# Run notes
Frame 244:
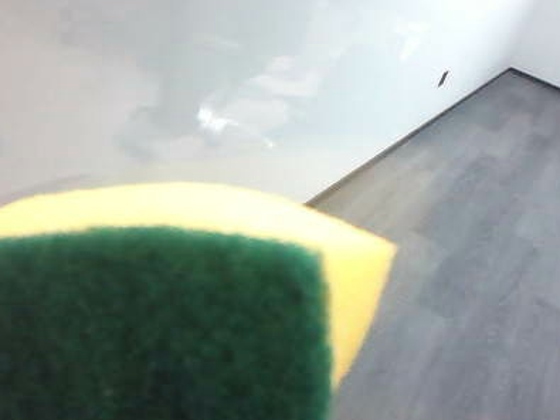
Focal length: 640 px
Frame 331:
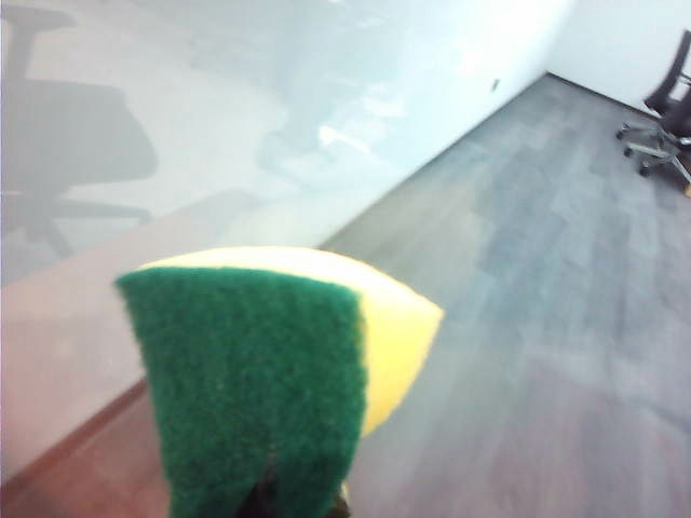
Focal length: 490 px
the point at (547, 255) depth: 2.36 m
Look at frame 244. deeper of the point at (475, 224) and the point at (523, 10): the point at (523, 10)
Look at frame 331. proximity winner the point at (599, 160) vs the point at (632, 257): the point at (632, 257)
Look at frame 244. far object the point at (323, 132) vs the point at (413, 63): the point at (413, 63)
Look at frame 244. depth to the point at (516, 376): 1.92 m
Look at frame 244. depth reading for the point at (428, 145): 3.48 m
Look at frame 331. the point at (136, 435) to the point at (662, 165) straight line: 4.37 m
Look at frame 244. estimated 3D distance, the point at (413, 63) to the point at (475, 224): 0.74 m
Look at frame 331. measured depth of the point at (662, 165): 4.05 m
